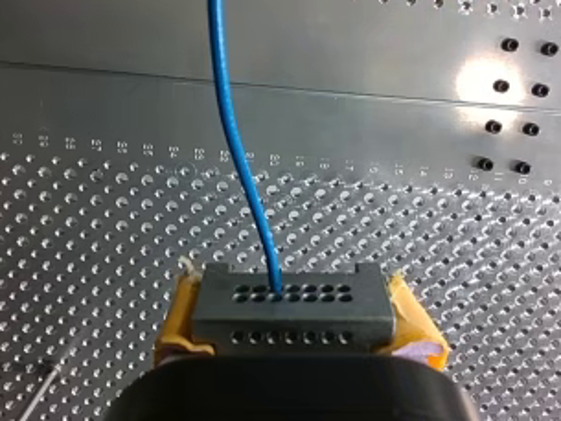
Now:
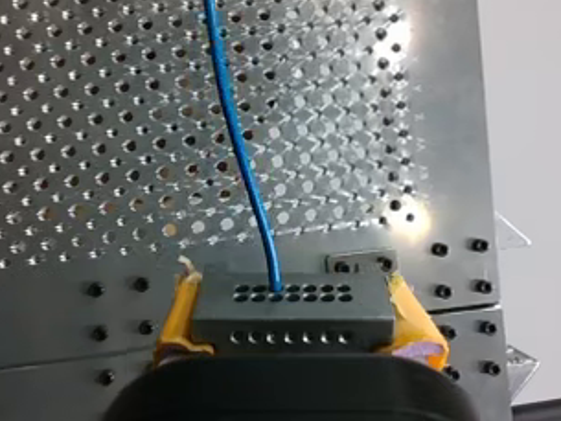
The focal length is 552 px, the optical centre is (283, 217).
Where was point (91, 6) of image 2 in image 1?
out of view
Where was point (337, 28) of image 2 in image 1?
out of view
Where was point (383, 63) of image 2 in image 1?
out of view
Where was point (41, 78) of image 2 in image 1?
out of view
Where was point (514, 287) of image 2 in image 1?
out of view
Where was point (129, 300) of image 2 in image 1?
[533, 62]
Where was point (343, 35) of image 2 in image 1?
out of view
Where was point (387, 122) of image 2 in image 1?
out of view
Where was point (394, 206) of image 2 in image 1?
out of view
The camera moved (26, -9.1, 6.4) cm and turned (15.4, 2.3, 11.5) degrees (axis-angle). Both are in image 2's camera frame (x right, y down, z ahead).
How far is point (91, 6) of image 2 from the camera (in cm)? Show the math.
Match in image 1: out of view, so can't triangulate
Estimated depth: about 37.2 cm
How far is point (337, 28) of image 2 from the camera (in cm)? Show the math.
Match in image 1: out of view, so can't triangulate
Estimated depth: about 38.6 cm
